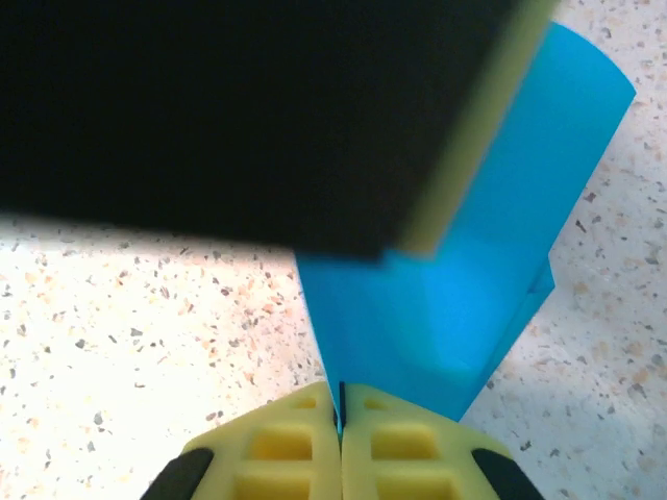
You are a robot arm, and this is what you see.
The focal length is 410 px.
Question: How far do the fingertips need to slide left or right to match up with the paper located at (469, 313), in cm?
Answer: Right by 3.7 cm

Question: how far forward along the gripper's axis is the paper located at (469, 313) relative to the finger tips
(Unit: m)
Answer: 0.030 m

